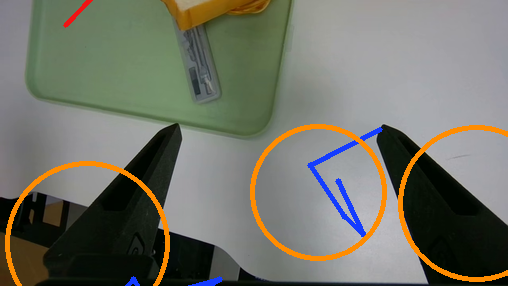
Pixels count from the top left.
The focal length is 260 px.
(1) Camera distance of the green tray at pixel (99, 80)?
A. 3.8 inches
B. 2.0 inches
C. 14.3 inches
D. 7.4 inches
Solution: C. 14.3 inches
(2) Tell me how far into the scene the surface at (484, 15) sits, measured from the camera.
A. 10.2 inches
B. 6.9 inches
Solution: A. 10.2 inches
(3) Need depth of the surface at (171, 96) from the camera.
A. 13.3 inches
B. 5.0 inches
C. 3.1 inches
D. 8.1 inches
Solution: A. 13.3 inches
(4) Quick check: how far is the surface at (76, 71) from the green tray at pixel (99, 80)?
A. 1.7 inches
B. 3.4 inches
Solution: A. 1.7 inches
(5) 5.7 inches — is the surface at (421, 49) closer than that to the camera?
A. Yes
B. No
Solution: B. No
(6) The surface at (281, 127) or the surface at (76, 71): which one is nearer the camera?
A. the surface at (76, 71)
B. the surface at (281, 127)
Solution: B. the surface at (281, 127)
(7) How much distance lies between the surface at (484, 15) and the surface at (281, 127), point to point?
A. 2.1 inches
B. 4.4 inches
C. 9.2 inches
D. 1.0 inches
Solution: C. 9.2 inches
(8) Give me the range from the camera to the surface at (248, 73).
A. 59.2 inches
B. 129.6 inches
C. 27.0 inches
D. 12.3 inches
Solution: D. 12.3 inches
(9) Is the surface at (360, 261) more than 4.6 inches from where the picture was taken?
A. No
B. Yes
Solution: B. Yes
